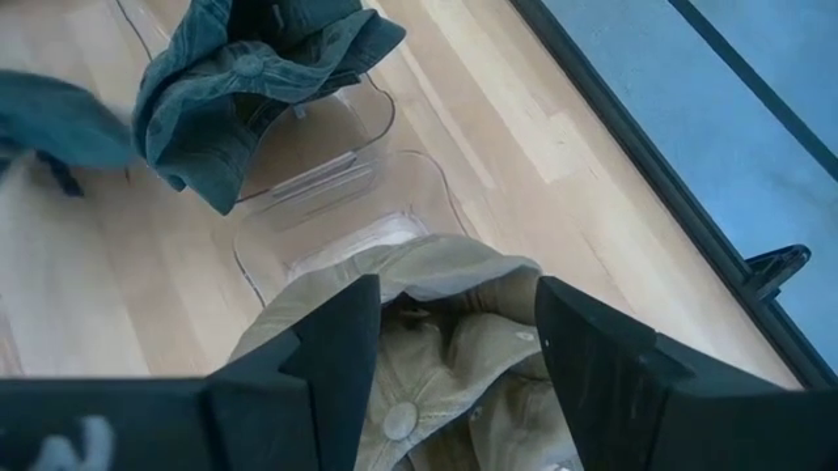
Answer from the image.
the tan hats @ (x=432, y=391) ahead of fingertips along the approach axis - 5.1 centimeters
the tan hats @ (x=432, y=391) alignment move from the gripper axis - left 0.5 centimeters, down 7.1 centimeters
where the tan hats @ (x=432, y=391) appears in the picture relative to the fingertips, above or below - below
